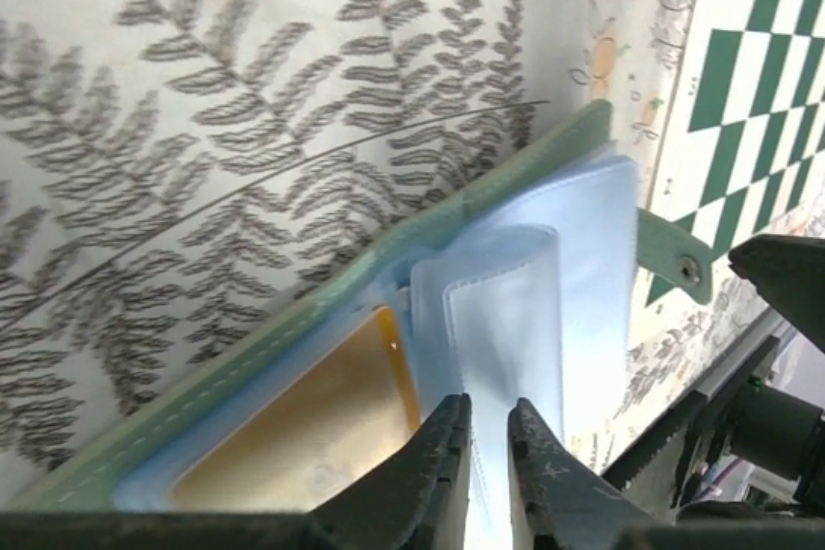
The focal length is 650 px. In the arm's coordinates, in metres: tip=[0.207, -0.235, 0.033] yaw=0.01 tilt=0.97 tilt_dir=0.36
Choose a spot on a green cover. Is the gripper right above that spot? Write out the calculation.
Green cover: pixel (76, 488)
Spot straight below the gripper: (482, 408)
Error right in the picture ~ -0.074 m
Error up in the picture ~ 0.024 m, after correcting for the viewing angle (in raw pixels, the point is below the landing spot)
Picture right, in the arm's axes = (cos(yaw), sin(yaw)) = (cos(0.01), sin(0.01)) = (1.000, 0.010)
Picture up, in the arm's axes = (-sin(yaw), cos(yaw)) = (-0.010, 1.000)
Move = error right * picture right + error up * picture up = -0.074 * (1.000, 0.010) + 0.024 * (-0.010, 1.000) = (-0.074, 0.023) m
New position = tip + move = (0.207, -0.235) + (-0.074, 0.023) = (0.133, -0.212) m
Length of the move = sqrt((-0.074)**2 + 0.023**2) = 0.077 m
Lined up (within 0.02 m)? 0.077 >= 0.02, so no
